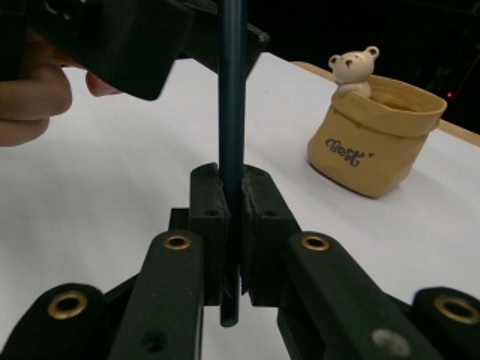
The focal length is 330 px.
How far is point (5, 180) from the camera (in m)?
0.247
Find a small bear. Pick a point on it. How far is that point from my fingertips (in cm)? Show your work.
Where the fingertips would meet: pixel (224, 198), depth ≈ 11.2 cm
Small bear: pixel (353, 63), depth ≈ 23.6 cm
Forward = object depth − fingertip depth = 23.6 − 11.2 = 12.4 cm
Right of the fingertips ≈ 10.3 cm
Down from the fingertips ≈ -9.1 cm
Straight-line distance = √(forward² + right² + down²) = √(12.4² + 10.3² + (-9.1)²) = 18.5 cm
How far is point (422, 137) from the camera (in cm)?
23.7
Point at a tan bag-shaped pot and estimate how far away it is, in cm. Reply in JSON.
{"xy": [366, 143], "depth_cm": 24.3}
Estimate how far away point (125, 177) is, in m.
0.262
